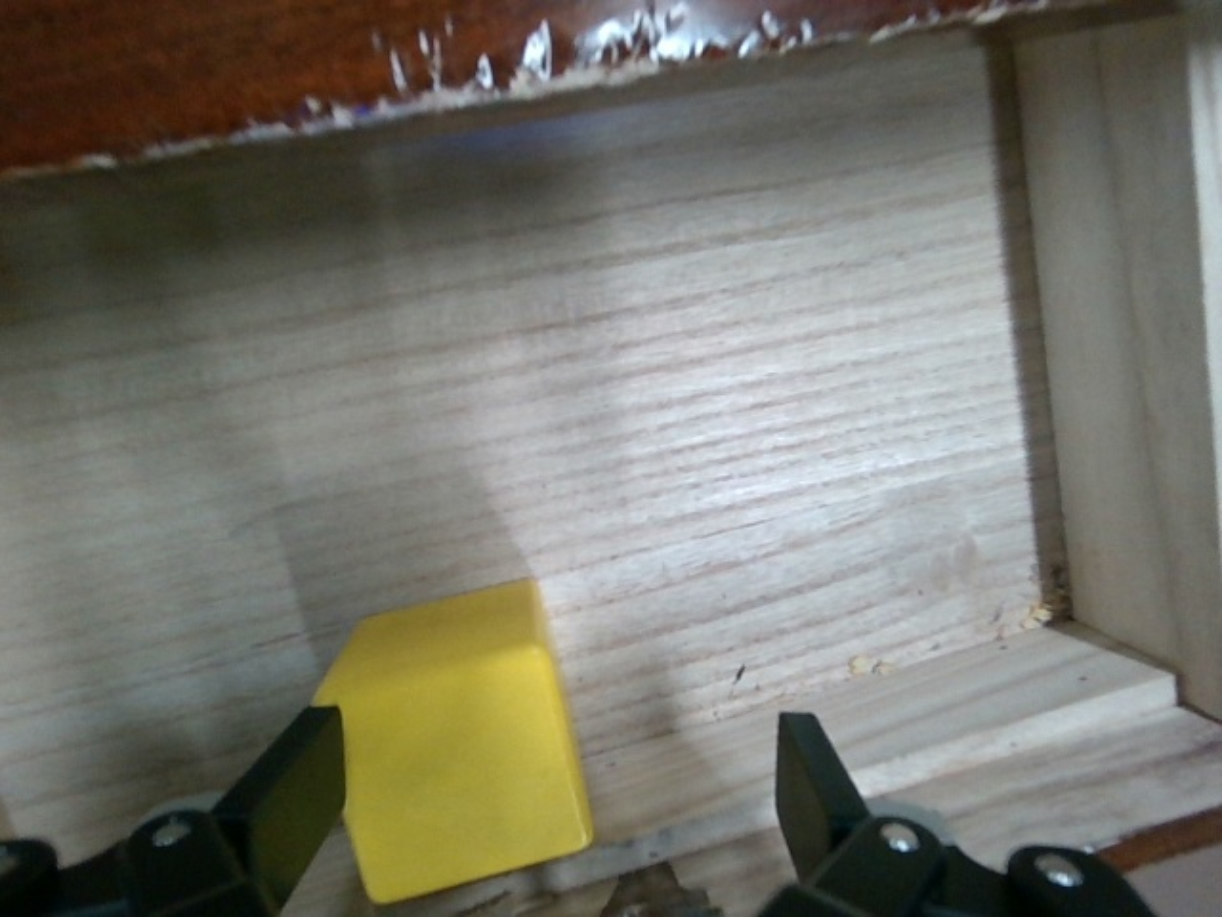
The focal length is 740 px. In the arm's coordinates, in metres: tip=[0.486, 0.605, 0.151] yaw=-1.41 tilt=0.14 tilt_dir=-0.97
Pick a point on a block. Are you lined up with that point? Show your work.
Block: at (447, 692)
Spot straight below the gripper: (567, 730)
Gap right in the image ≈ -0.024 m
Gap up in the image ≈ 0.014 m
Image right, in the arm's axes = (cos(yaw), sin(yaw)) = (cos(-1.41), sin(-1.41)) = (0.160, -0.987)
Image up, in the arm's axes = (-sin(yaw), cos(yaw)) = (0.987, 0.160)
Move = gap right × image right + gap up × image up = -0.024 × (0.160, -0.987) + 0.014 × (0.987, 0.160) = (0.010, 0.026) m
Goal = tip + move = (0.486, 0.605) + (0.010, 0.026) = (0.496, 0.631) m
Length of the move = √(0.010² + 0.026²) = 0.028 m
Lined up (within 0.02 m)? 0.028 ≥ 0.02, so no
